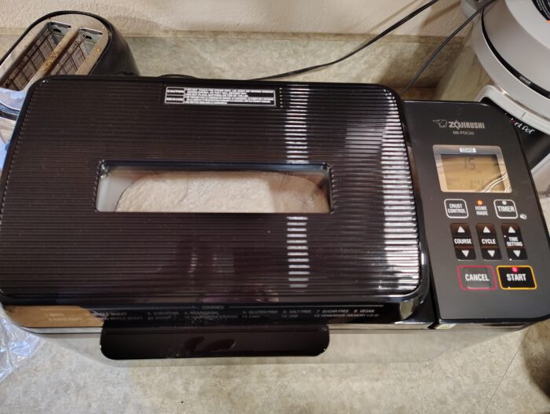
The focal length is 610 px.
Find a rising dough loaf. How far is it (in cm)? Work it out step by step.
Pixel: (223, 193)
Endpoints: (122, 193), (325, 196)
Apparent size = √((325 - 122)² + (196 - 193)²) = 203 px
Real size ≈ 18.3 cm
Depth = focal length · real size / apparent size = 610 · 18.3 / 203 = 55.0 cm
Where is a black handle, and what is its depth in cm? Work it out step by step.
Pixel: (212, 341)
Endpoints: (100, 342), (327, 339)
Apparent size = √((327 - 100)² + (342 - 339)²) = 227 px
Real size ≈ 19.2 cm
Depth = focal length · real size / apparent size = 610 · 19.2 / 227 = 51.6 cm
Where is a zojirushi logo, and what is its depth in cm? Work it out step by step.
Pixel: (459, 124)
Endpoints: (433, 121), (484, 126)
Apparent size = √((484 - 433)² + (126 - 121)²) = 51 px
Real size ≈ 4.9 cm
Depth = focal length · real size / apparent size = 610 · 4.9 / 51 = 58.6 cm
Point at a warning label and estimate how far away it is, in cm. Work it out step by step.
Pixel: (220, 97)
Endpoints: (164, 95), (275, 98)
Apparent size = √((275 - 164)² + (98 - 95)²) = 111 px
Real size ≈ 10.0 cm
Depth = focal length · real size / apparent size = 610 · 10.0 / 111 = 55.0 cm
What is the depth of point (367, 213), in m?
0.503
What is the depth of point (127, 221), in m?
0.487
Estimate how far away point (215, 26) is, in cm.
73.9
